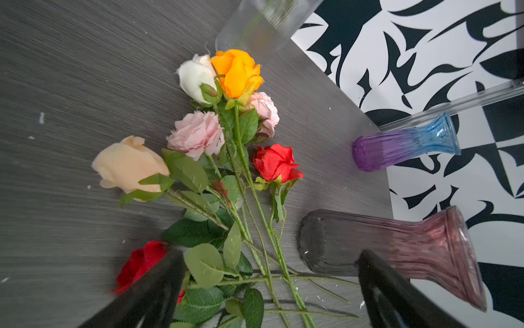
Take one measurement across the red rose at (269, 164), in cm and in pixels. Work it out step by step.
True span ≈ 6.0 cm
Edge pixels: (256, 168), (293, 159)
Apparent span = √((293 − 256)² + (168 − 159)²) = 38 px
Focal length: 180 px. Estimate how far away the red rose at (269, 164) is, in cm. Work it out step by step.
Depth = focal length × true span ÷ apparent span = 180 × 6.0 ÷ 38 = 28.4 cm
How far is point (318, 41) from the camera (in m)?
0.513
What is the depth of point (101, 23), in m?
0.207
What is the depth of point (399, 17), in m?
0.450
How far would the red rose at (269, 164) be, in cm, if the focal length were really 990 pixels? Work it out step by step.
Depth = focal length × true span ÷ apparent span = 990 × 6.0 ÷ 38 = 156.3 cm
